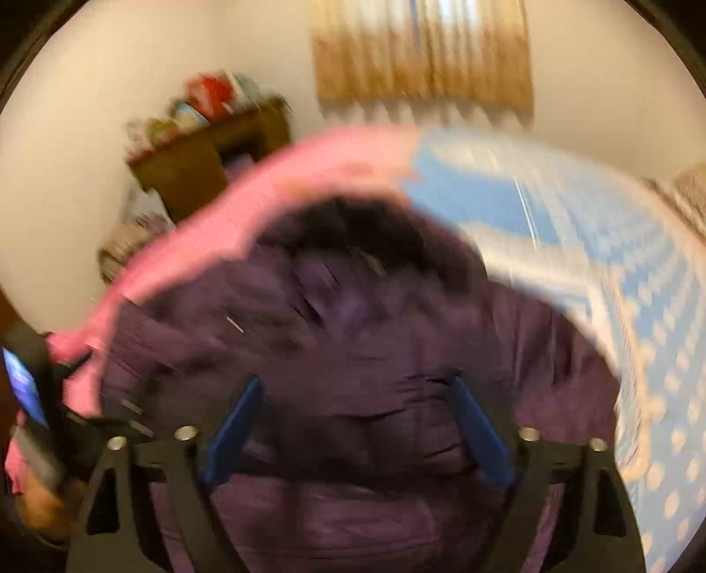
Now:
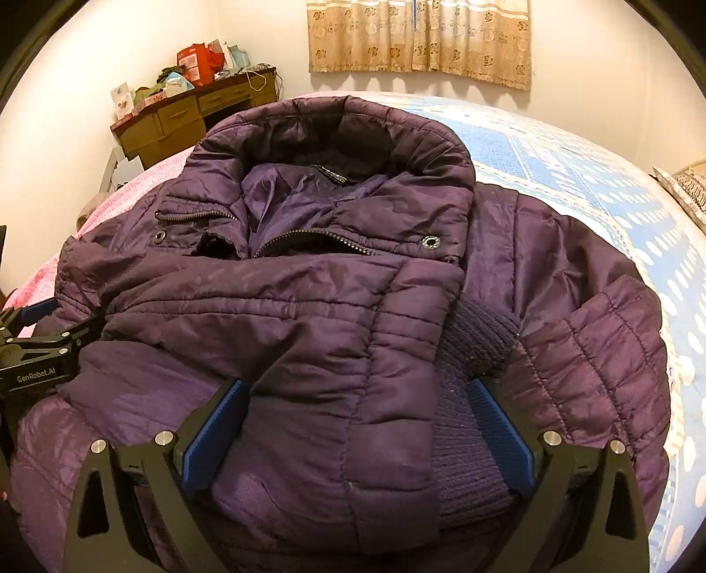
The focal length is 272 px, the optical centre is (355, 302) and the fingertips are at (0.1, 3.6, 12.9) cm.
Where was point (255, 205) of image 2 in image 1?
[314, 301]
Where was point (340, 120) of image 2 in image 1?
[378, 220]
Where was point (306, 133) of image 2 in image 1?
[347, 227]
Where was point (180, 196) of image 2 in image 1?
[241, 286]
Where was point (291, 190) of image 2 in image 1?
[339, 283]
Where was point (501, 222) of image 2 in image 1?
[507, 318]
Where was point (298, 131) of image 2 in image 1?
[341, 226]
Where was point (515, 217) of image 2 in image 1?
[518, 315]
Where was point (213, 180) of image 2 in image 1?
[270, 273]
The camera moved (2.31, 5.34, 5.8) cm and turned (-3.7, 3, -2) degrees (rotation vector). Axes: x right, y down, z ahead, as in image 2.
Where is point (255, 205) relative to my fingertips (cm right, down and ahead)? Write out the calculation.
Match in image 1: (314, 301)
Lens distortion: too large to triangulate
Depth ≈ 17.2 cm
Right of the camera ≈ -6.9 cm
Down from the camera ≈ -6.8 cm
Offset = (right, down, depth) - fingertips = (-6.9, -6.8, 17.2) - (0.1, 3.6, 12.9) = (-7.0, -10.4, 4.3) cm
Would closing now pinch that exact spot? no
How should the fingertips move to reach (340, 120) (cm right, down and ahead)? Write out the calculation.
Match in image 1: (378, 220)
Lens distortion: too large to triangulate
Depth ≈ 19.2 cm
Right of the camera ≈ -1.2 cm
Down from the camera ≈ -15.4 cm
Offset = (right, down, depth) - fingertips = (-1.2, -15.4, 19.2) - (0.1, 3.6, 12.9) = (-1.3, -19.0, 6.3) cm
Would closing now pinch that exact spot? no
